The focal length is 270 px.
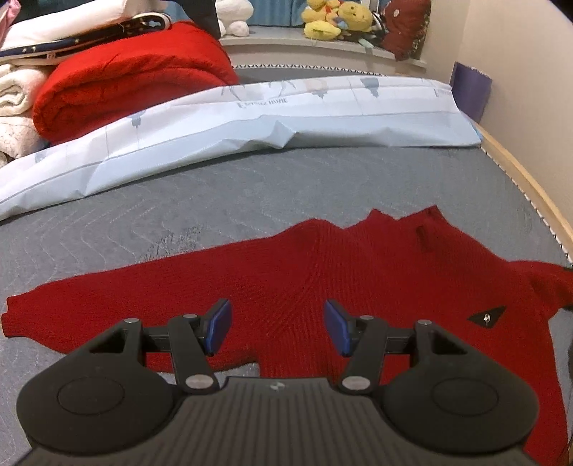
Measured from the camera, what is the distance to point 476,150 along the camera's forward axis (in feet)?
2.209

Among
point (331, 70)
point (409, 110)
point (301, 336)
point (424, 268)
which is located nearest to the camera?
point (301, 336)

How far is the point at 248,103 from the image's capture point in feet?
1.880

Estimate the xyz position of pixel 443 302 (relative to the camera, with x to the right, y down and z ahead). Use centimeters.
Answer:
(23.3, 8.9, 32.8)

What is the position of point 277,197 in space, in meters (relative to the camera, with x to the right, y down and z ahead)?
(-0.007, -0.073, 0.457)

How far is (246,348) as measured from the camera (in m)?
0.286

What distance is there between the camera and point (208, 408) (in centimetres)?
5.1

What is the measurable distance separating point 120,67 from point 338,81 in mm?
563

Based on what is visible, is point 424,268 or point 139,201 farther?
point 139,201

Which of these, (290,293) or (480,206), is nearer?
(290,293)

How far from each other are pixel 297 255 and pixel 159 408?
12.76 inches

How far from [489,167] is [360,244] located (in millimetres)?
615

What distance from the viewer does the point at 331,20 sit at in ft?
3.046

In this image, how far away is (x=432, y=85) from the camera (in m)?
0.667

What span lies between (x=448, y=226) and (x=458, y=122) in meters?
0.536

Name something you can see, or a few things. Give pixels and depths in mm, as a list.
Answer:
- folded red blanket (125, 79): 458 mm
- grey quilted bed (250, 193): 461 mm
- red sweater (322, 265): 358 mm
- pale blue sheet (250, 125): 525 mm

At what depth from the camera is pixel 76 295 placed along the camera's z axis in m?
0.305

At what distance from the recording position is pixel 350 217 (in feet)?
1.437
